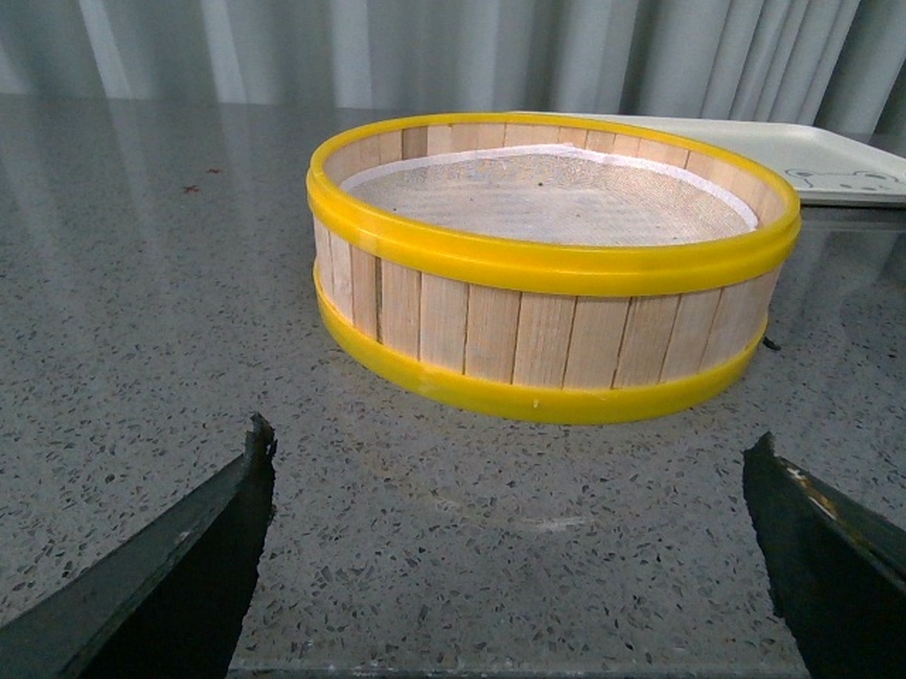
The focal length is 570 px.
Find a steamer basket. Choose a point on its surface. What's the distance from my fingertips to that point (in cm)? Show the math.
Where the fingertips would meet: at (501, 466), depth ≈ 10.2 cm
Steamer basket: at (486, 324), depth ≈ 18.8 cm
Forward = object depth − fingertip depth = 18.8 − 10.2 = 8.6 cm
Right of the fingertips ≈ 0.2 cm
Down from the fingertips ≈ -2.9 cm
Total distance = √(forward² + right² + down²) = √(8.6² + 0.2² + (-2.9)²) = 9.1 cm
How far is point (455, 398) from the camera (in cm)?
20.6
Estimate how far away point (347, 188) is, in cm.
28.4
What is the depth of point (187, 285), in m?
0.281
